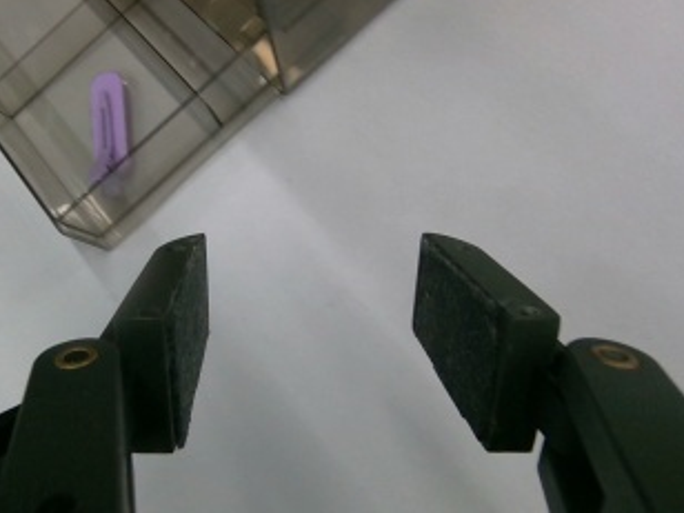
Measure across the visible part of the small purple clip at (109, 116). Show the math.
Actual span ≈ 4.2 cm
Endpoints: (108, 174), (111, 72)
Span in the image = √((111 − 108)² + (174 − 72)²) = 102 px
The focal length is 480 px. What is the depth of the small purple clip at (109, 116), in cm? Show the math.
Distance = focal length × actual span / span in the image = 480 × 4.2 / 102 = 19.8 cm
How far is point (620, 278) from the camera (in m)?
0.15
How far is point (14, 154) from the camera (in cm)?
20.2
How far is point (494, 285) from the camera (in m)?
0.08
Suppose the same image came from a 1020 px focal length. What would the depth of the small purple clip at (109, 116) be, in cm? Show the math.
Distance = focal length × actual span / span in the image = 1020 × 4.2 / 102 = 42.0 cm
